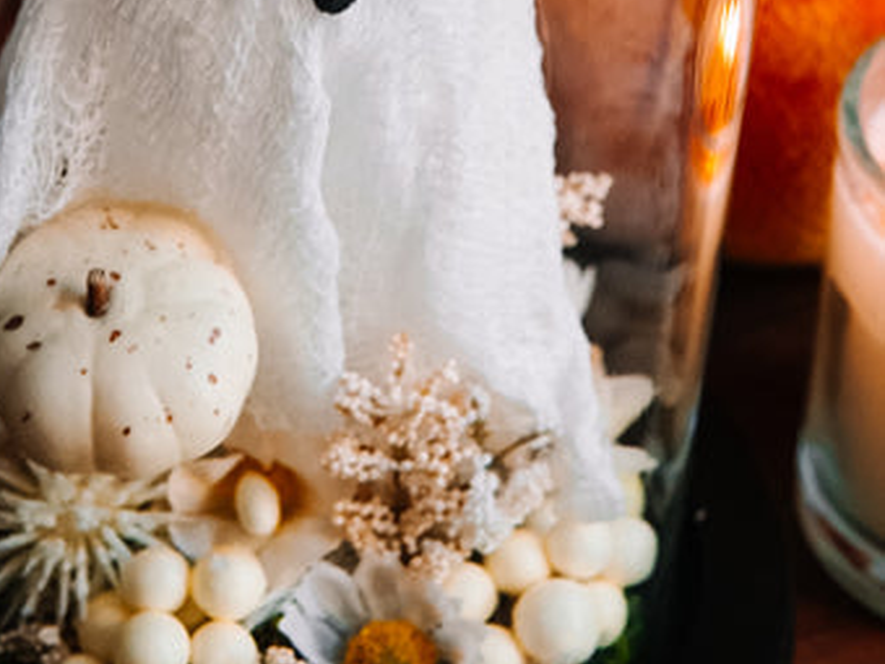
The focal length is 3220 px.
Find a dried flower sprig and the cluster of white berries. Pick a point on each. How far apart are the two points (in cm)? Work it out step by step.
Dried flower sprig: at (430, 467), depth ≈ 46.8 cm
Cluster of white berries: at (165, 631), depth ≈ 46.0 cm
Difference across the image ≈ 4.4 cm
Depth difference = 46.8 - 46.0 = 0.8 cm
Total distance = √(difference across the image² + depth difference²) = √(4.4² + 0.8²) = 4.5 cm
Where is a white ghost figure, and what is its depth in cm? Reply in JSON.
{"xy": [295, 82], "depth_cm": 45.1}
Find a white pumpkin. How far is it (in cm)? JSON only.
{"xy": [115, 342], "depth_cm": 44.4}
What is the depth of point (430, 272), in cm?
46.9
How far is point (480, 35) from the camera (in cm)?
46.2
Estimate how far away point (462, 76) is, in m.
0.463
